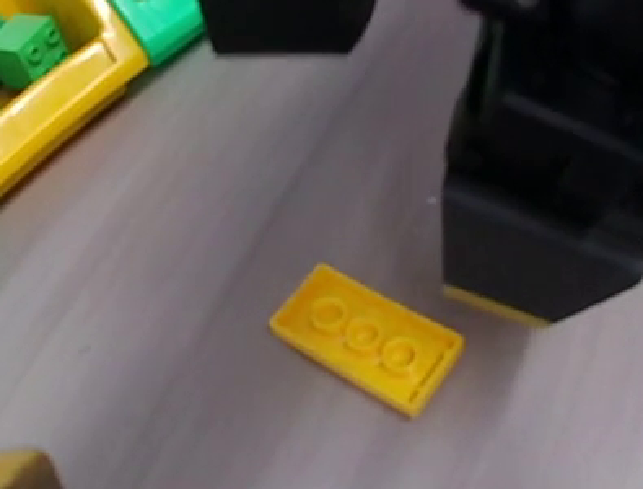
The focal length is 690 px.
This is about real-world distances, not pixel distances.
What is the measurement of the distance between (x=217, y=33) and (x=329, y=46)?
0.031m

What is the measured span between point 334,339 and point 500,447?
7.1 cm

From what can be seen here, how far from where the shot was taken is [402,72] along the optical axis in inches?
13.26

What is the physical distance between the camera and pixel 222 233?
0.297m

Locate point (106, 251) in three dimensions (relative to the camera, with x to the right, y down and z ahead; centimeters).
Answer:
(-9.9, 0.5, 30.5)

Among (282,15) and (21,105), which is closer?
(282,15)

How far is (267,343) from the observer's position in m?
0.260

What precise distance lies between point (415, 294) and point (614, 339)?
0.255ft

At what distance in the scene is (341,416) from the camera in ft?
0.775

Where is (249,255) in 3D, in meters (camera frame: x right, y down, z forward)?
(-0.030, 0.004, 0.287)

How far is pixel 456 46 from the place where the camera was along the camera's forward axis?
34.0 centimetres

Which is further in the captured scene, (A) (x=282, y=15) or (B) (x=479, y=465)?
(B) (x=479, y=465)

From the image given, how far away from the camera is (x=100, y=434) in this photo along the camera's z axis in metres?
0.248

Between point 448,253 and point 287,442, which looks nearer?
point 448,253

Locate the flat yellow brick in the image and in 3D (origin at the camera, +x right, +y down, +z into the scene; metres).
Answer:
(365,338), at (0.016, 0.034, 0.244)

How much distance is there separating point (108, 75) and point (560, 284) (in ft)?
0.831

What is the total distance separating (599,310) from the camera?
23.8 cm

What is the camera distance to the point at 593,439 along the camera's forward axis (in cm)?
21.0
